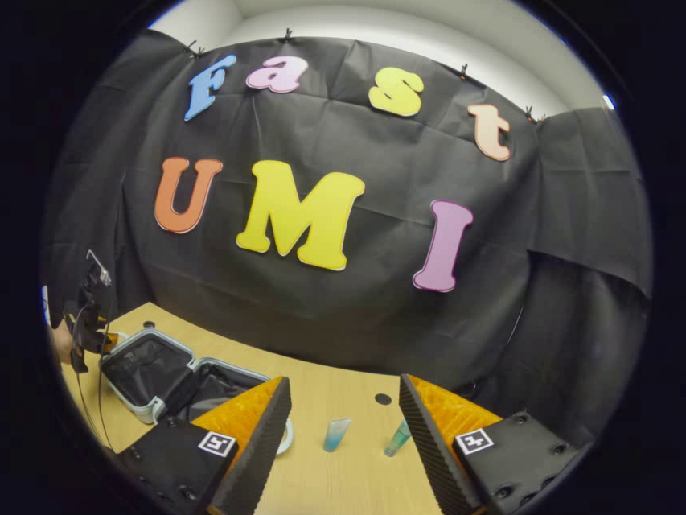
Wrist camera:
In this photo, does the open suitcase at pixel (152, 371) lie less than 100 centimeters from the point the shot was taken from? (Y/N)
Y

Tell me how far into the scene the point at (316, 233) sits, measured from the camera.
Maybe 82.4 centimeters.

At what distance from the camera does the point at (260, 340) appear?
It's roughly 87.6 centimeters from the lens.

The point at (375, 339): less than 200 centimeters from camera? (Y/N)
Y

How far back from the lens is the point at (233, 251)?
I'd say 85.4 centimeters.

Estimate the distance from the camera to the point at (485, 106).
78.2 centimeters, roughly.

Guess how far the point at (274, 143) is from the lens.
About 81.1 centimeters from the camera.

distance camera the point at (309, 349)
87.5 centimeters from the camera.

